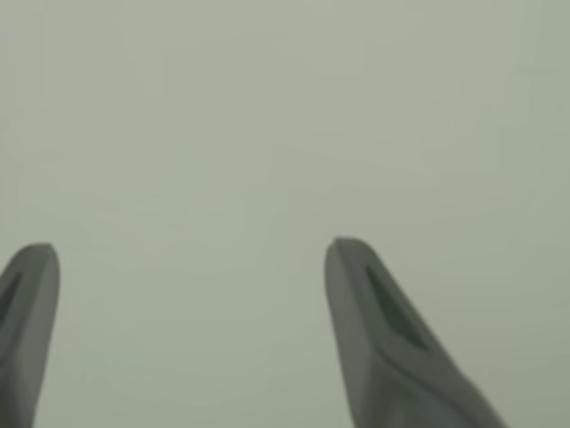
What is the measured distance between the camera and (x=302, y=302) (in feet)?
1.97

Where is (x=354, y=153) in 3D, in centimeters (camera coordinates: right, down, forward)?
(5.5, -4.7, 57.7)

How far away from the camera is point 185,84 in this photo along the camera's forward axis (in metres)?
0.58

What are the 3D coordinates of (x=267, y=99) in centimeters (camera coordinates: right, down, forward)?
(-1.5, -9.2, 57.4)

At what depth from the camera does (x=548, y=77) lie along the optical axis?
0.56 meters

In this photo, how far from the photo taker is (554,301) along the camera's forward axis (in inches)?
23.09

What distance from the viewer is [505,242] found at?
580mm

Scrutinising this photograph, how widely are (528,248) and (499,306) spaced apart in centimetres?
5.2

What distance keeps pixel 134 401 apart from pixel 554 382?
14.42 inches

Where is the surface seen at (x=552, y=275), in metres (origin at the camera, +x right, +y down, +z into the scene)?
(0.210, 0.051, 0.583)

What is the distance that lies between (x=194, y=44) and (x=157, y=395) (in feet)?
1.04

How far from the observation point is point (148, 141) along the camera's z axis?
1.922 ft

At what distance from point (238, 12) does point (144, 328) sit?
0.28m

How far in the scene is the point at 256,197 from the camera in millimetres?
588

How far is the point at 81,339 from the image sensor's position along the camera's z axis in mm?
623

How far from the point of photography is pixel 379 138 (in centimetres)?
57.2
